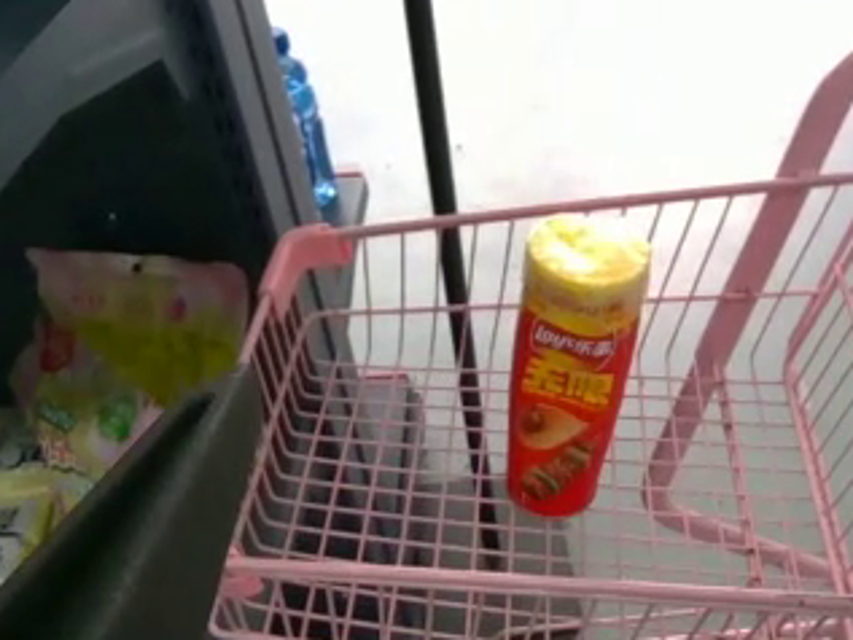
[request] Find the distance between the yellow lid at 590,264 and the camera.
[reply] 463 millimeters from the camera.
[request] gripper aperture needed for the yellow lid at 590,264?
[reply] Something like 63 millimeters.
